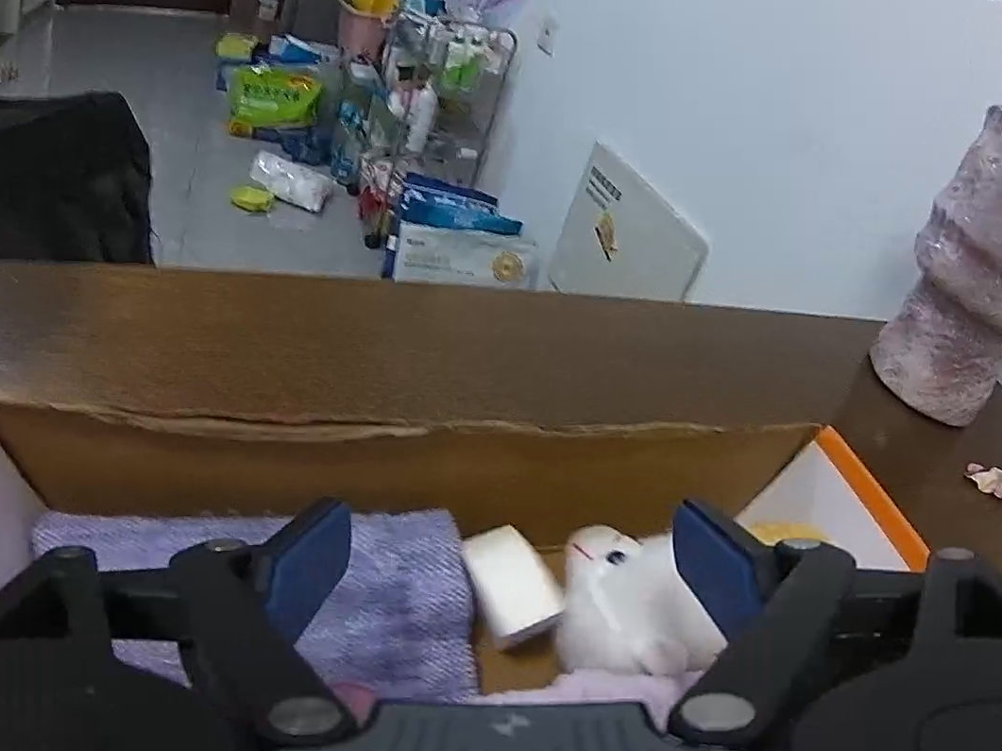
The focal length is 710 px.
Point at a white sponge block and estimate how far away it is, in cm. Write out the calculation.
Pixel: (519, 599)
Edge pixels: (475, 598), (547, 568)
Size in pixels = sqrt((547 - 475)**2 + (598 - 568)**2) = 78 px
Real size ~ 2.6 cm
Distance = focal length * real size / size in pixels = 710 * 2.6 / 78 = 23.7 cm
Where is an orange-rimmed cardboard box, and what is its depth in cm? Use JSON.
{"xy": [0, 463], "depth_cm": 16.7}
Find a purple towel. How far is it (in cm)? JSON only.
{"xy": [394, 629], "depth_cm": 20.0}
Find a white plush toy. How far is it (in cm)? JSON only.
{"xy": [630, 612], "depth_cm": 20.9}
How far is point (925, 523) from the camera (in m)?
0.373
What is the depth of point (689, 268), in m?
1.126
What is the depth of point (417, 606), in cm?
20.4
